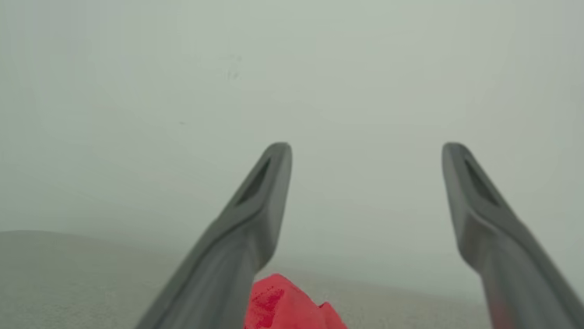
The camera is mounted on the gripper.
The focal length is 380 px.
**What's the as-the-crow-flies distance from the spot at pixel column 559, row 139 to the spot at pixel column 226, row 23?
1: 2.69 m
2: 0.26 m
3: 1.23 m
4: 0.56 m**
4

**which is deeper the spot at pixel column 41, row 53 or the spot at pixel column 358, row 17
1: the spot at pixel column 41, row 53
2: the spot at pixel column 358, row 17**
1

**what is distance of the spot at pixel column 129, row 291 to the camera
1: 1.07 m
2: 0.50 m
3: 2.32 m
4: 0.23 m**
2

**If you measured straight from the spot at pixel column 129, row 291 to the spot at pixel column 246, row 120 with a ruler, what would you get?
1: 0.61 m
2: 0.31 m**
2

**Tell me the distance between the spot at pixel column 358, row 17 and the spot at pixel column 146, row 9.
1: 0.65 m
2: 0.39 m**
2

